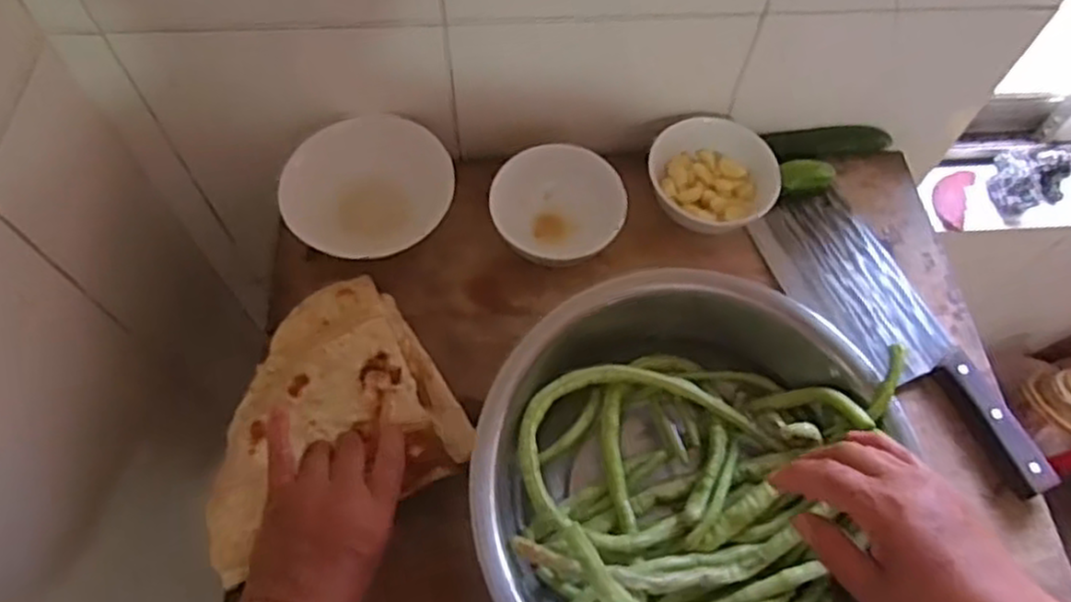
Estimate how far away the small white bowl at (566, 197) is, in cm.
62.3
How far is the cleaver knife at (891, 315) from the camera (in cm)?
60.3
